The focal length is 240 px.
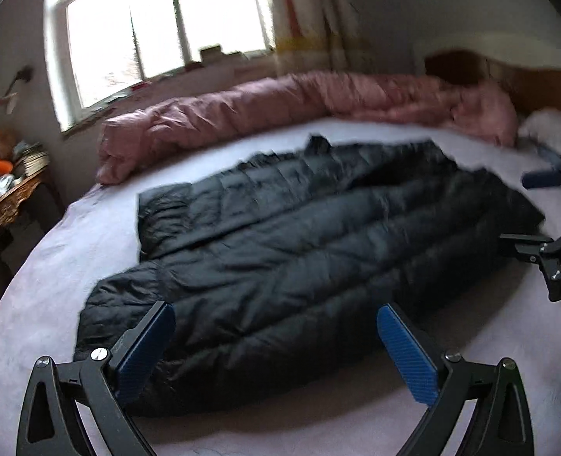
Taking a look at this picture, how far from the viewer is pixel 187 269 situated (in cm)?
17.9

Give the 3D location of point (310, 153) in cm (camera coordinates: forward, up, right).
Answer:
(44.0, 14.3, 5.8)

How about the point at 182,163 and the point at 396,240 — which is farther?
the point at 182,163

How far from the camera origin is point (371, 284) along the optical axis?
0.451 ft

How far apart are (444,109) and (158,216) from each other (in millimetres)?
926

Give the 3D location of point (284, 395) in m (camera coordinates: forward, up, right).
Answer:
(0.128, -0.109, 0.004)

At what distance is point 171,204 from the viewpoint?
0.294 m

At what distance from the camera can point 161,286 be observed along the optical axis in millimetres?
165

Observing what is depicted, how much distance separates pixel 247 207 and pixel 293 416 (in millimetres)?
221

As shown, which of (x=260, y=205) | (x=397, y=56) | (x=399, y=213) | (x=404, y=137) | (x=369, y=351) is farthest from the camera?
(x=397, y=56)

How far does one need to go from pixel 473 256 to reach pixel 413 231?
61 millimetres

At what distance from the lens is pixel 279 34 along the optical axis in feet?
2.829

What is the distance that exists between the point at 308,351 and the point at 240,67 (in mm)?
1242

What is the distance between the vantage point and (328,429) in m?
0.101

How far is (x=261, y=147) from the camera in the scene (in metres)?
0.663

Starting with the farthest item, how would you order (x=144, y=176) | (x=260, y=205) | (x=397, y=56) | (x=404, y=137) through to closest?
(x=397, y=56)
(x=144, y=176)
(x=404, y=137)
(x=260, y=205)

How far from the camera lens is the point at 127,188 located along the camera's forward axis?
610 mm

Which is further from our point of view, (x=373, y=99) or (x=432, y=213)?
(x=373, y=99)

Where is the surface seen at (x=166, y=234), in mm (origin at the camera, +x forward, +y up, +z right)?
(247, -6, -129)

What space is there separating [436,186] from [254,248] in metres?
0.211

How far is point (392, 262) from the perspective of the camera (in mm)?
146

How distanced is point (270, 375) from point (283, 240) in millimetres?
102

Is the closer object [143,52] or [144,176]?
[144,176]
